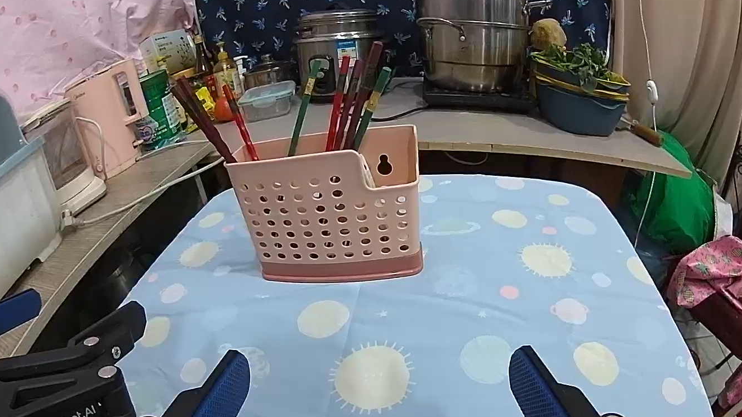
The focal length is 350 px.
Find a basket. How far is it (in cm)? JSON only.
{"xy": [317, 224], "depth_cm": 33.3}
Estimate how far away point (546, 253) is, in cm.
37.6
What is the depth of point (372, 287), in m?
0.36
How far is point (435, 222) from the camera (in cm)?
44.5
